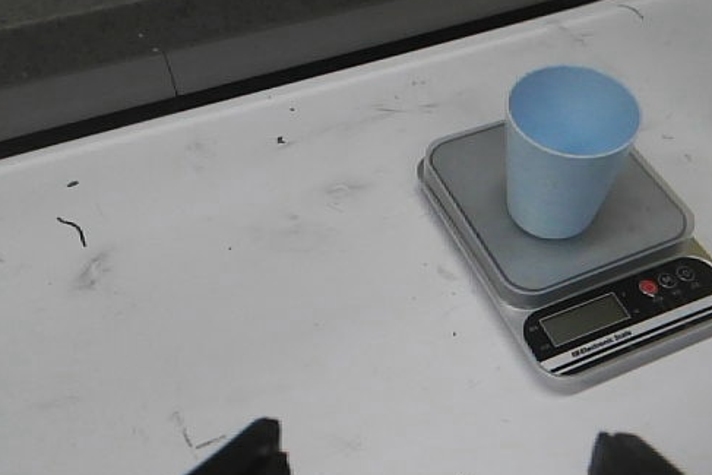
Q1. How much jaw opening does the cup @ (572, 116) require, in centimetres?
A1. 6.8 cm

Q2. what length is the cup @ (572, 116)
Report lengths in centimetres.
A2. I'd put the cup @ (572, 116) at 9.9 cm.

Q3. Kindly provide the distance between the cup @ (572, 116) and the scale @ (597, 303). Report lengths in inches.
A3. Best guess: 4.5 in.

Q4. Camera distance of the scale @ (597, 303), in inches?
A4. Looks like 17.5 in.

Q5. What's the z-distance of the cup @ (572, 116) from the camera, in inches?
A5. Close to 17.3 in.

